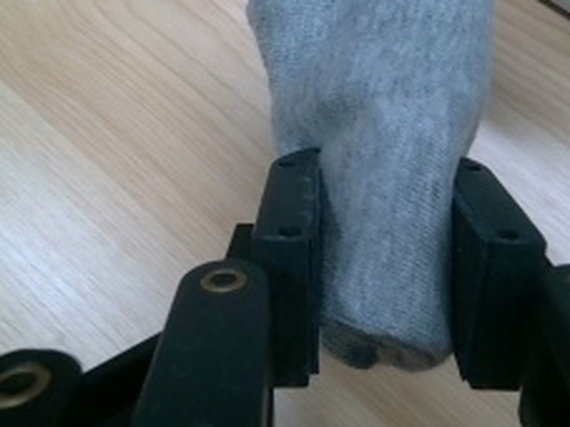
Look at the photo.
Depth estimate for pixel (390, 320), please.
A: 0.049 metres B: 0.123 metres C: 0.078 metres
C

What's the distance to pixel (202, 327) from the camera position?
A: 0.096 metres B: 0.062 metres
B

depth from camera for pixel (207, 6)
A: 0.167 metres B: 0.019 metres C: 0.081 metres D: 0.040 metres
A

How distant is pixel (202, 327) from pixel (182, 84)?
A: 0.114 metres B: 0.032 metres C: 0.061 metres D: 0.017 metres
A

i need the depth for pixel (543, 59)
A: 0.590 metres B: 0.301 metres C: 0.154 metres D: 1.154 metres
C

Can you tell if pixel (154, 13) is more than 0.4 metres away from the camera?
A: No B: Yes
A

what is distance of pixel (536, 149) to the camera
A: 0.149 metres B: 0.083 metres C: 0.270 metres D: 0.046 metres
A

